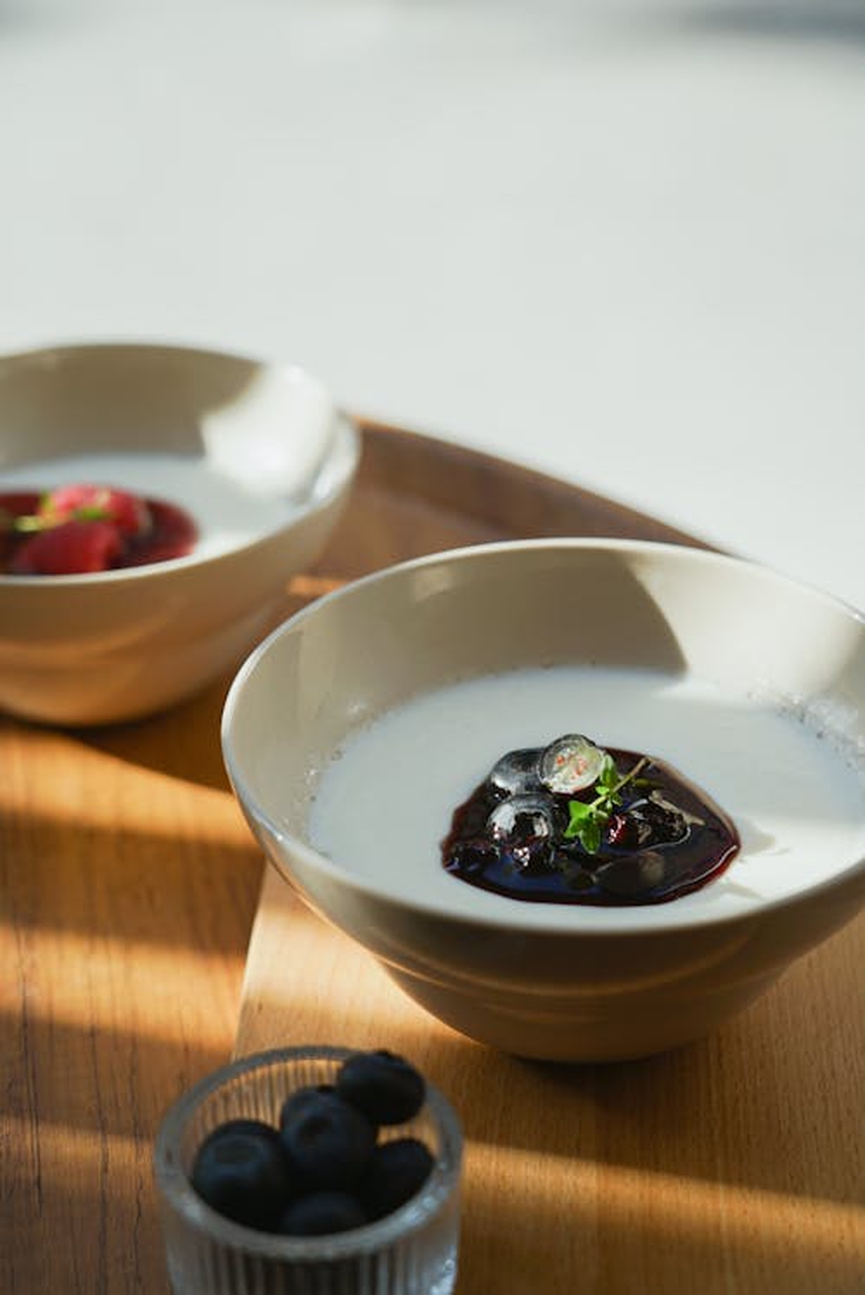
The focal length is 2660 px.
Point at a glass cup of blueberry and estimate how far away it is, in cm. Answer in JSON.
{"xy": [310, 1180], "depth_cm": 47.6}
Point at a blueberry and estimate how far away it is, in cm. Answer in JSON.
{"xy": [243, 1173], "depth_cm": 47.4}
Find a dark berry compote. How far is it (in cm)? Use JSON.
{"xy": [587, 827], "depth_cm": 54.3}
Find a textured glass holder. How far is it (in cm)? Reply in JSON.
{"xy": [303, 1259], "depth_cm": 46.6}
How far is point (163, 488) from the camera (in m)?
0.803
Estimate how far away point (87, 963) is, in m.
0.620
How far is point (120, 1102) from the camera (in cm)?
57.3
